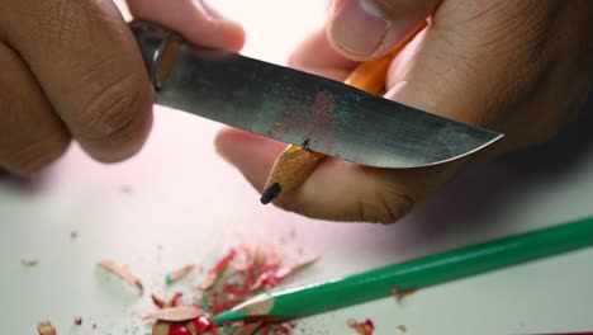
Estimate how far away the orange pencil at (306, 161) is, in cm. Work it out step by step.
Edge pixels: (423, 21), (263, 204)
Actual span across the view ≈ 5.2 cm
Span in the image = sqrt((423 - 263)^2 + (204 - 21)^2) = 243 px
Focal length ≈ 910 px
Distance = focal length * actual span / span in the image = 910 * 5.2 / 243 = 19.5 cm
